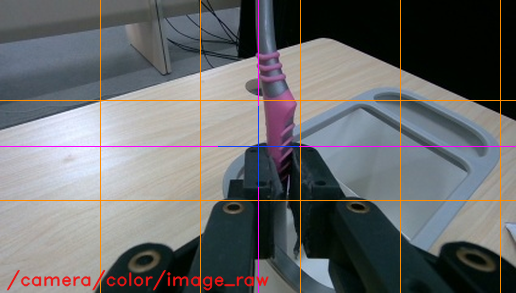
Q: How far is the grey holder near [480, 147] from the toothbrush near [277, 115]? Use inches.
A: 5.2 inches
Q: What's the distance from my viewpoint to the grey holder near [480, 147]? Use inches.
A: 5.8 inches
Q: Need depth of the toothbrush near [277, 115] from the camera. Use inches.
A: 3.4 inches
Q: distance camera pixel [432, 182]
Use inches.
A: 6.2 inches
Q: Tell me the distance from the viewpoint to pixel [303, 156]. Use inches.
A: 3.7 inches
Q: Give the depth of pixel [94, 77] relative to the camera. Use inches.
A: 56.8 inches
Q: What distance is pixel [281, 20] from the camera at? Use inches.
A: 47.7 inches
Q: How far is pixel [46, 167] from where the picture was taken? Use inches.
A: 9.7 inches
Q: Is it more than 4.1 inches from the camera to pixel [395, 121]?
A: Yes
